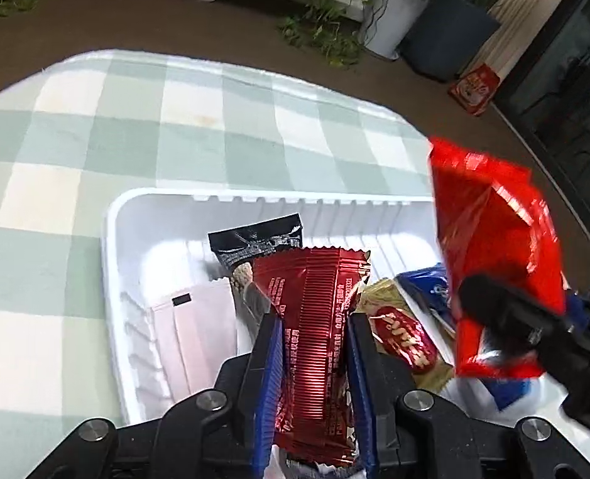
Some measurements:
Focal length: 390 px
how much further is the surface at (332, 159) than the checked counter @ (12, 176) from the cam
Measure in metres.
0.143
Identify the one closer to the camera: the surface at (166, 225) or the dark red foil bar.
dark red foil bar
Point to the gold-and-red bar.
(401, 334)
distance from camera to the pale sachet (metres)?
0.191
Looking at this photo, what's the depth of the surface at (472, 103) (metres)?
1.951
Would you say the surface at (360, 226) sits under 0.5 m away from the camera?
Yes.
